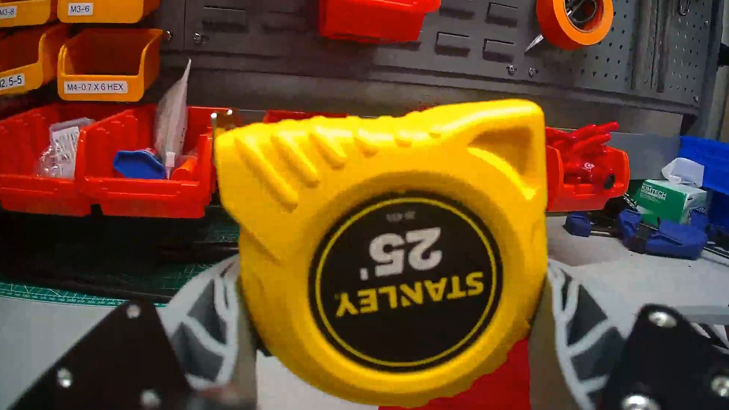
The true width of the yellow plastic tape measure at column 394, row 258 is 7.4 centimetres.
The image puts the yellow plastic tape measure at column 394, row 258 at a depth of 8.0 centimetres.
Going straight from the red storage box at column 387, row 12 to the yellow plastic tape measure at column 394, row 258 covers 26.9 centimetres.
